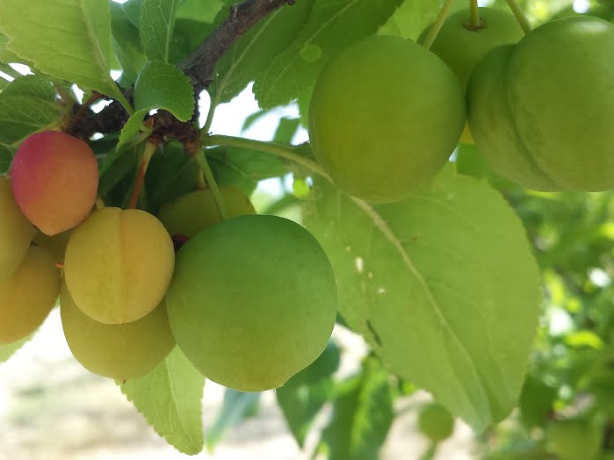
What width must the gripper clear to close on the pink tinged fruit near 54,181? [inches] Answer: 0.6 inches
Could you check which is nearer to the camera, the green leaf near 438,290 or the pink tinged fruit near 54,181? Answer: the pink tinged fruit
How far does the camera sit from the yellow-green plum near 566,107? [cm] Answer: 14.1 centimeters
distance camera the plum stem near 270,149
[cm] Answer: 18.2 centimeters
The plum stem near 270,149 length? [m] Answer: 0.025 meters
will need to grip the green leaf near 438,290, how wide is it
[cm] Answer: 3.7 centimeters
